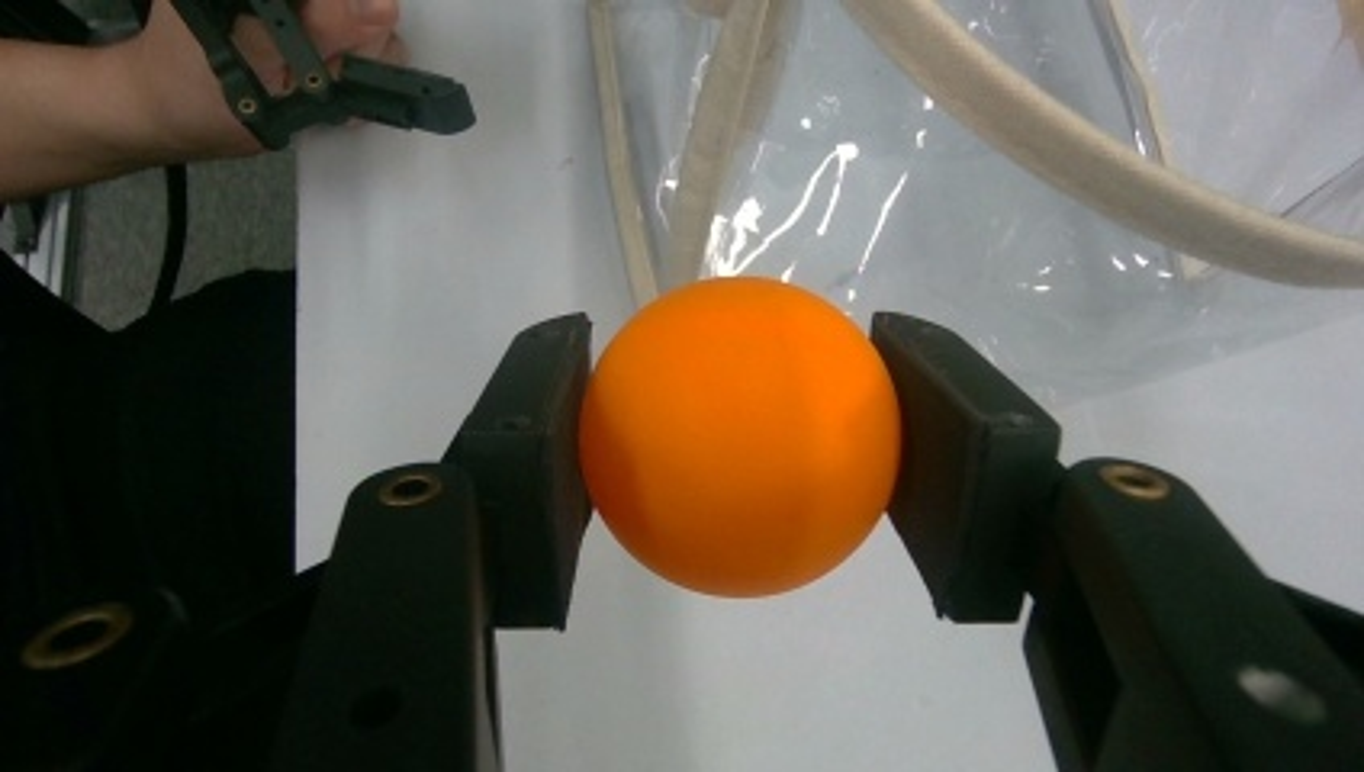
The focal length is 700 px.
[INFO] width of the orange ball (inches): 1.7
